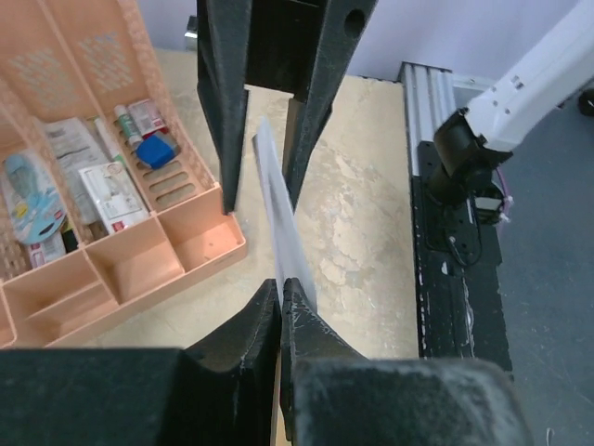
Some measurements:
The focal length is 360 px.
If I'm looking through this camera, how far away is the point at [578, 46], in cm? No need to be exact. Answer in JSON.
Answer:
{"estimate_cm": 33}
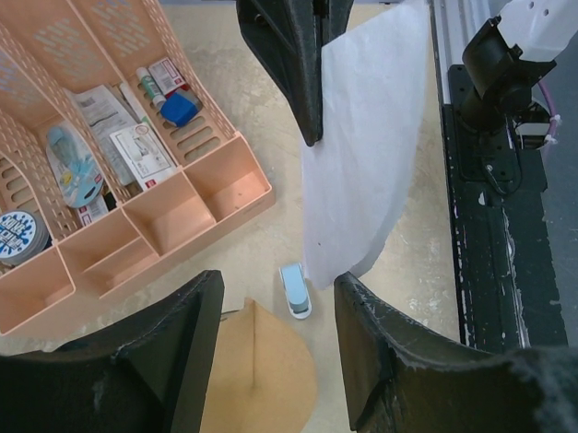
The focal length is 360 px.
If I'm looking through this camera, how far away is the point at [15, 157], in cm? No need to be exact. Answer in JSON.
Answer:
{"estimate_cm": 44}
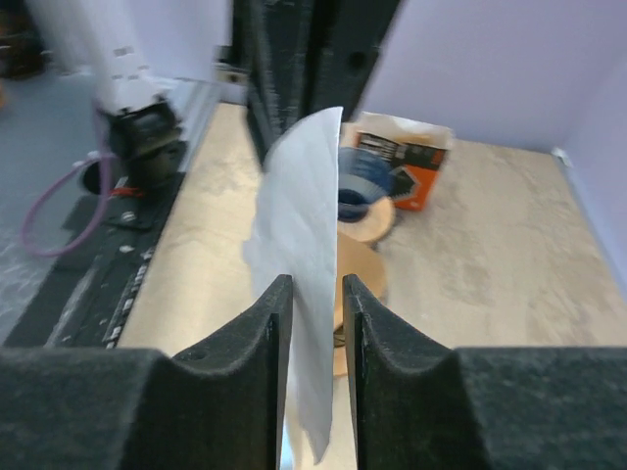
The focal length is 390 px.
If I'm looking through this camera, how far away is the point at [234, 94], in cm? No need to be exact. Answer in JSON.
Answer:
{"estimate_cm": 79}
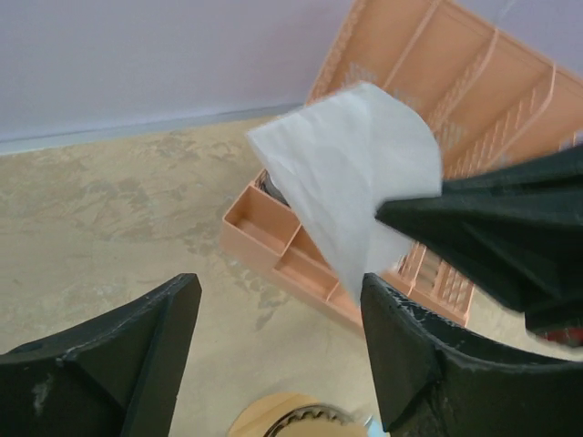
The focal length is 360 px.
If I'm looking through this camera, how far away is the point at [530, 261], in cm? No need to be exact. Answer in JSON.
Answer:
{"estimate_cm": 14}
